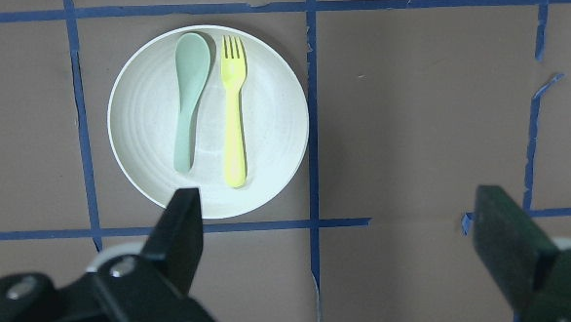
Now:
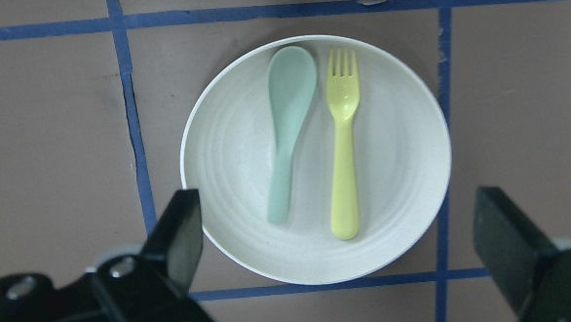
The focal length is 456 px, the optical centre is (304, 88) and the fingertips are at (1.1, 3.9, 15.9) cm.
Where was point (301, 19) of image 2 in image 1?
[205, 15]
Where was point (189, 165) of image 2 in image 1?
[115, 121]
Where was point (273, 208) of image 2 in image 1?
[178, 159]
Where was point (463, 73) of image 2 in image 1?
[325, 61]
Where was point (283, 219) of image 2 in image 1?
[186, 169]
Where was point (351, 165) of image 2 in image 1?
[238, 127]
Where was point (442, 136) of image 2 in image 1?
[304, 108]
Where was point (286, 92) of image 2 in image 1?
[190, 68]
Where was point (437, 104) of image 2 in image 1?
[299, 83]
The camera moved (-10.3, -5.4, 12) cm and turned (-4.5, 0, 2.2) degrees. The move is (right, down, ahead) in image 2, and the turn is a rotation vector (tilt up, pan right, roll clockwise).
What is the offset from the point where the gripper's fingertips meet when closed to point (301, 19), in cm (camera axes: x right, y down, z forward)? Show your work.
Same point in image 1: (205, 15)
Lens distortion: small
With the camera's turn undone = (205, 15) rotated by (4.5, 0, -2.2) degrees = (200, -18)
Parallax in x = 200 − 301 = -101 px
Pixels from centre = 200 − 304 = -104 px
Depth = (focal length × move right − pixels from centre × move ahead) ÷ parallax = (456 × (-10.3) − (-104) × 12) ÷ (-101) = (-4696.8 − (-1248)) ÷ (-101) = -3448.8 ÷ (-101) = 34.1 cm
Right of the camera = (x − centre x) × depth ÷ focal length = (301 − 304) × 34.1 ÷ 456 = -0.2 cm
Down from the camera = (y − centre y) × depth ÷ focal length = (19 − 88) × 34.1 ÷ 456 = -5.2 cm
From the fingertips = (right, down, depth) − fingertips = (-0.2, -5.2, 34.1) − (1.1, 3.9, 15.9) = (-1.3, -9.1, 18.2) cm
Between the fingers? no
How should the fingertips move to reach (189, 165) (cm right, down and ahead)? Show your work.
Same point in image 1: (115, 121)
Lens distortion: small
With the camera's turn undone = (115, 121) rotated by (4.5, 0, -2.2) degrees = (116, 92)
Parallax in x = 116 − 189 = -73 px
Pixels from centre = 116 − 304 = -188 px
Depth = (focal length × move right − pixels from centre × move ahead) ÷ parallax = (456 × (-10.3) − (-188) × 12) ÷ (-73) = (-4696.8 − (-2256)) ÷ (-73) = -2440.8 ÷ (-73) = 33.4 cm
Right of the camera = (x − centre x) × depth ÷ focal length = (189 − 304) × 33.4 ÷ 456 = -8.4 cm
Down from the camera = (y − centre y) × depth ÷ focal length = (165 − 88) × 33.4 ÷ 456 = 5.6 cm
From the fingertips = (right, down, depth) − fingertips = (-8.4, 5.6, 33.4) − (1.1, 3.9, 15.9) = (-9.5, 1.7, 17.5) cm
Between the fingers? no
